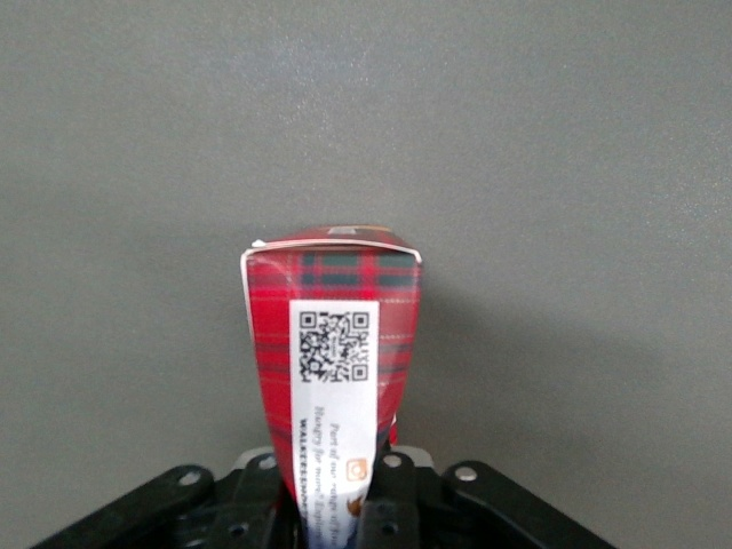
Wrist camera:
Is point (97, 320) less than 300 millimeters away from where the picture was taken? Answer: yep
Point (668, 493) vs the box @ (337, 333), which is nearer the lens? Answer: box @ (337, 333)
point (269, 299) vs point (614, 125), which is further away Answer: point (614, 125)
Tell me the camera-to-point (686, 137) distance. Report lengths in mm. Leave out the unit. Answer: 186
